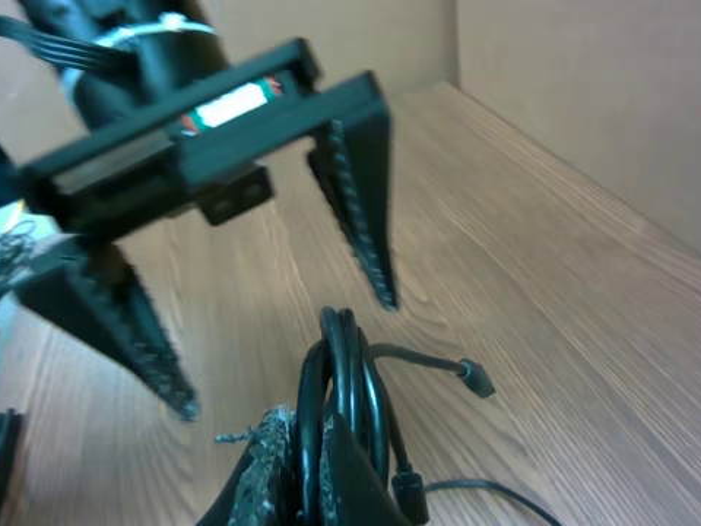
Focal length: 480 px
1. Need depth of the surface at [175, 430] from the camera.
~47.5 cm
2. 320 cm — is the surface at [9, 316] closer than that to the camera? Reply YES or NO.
YES
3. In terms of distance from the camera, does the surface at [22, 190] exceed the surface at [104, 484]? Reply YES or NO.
NO
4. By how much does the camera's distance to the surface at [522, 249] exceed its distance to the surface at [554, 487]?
~18.3 cm
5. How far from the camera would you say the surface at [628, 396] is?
~40.9 cm
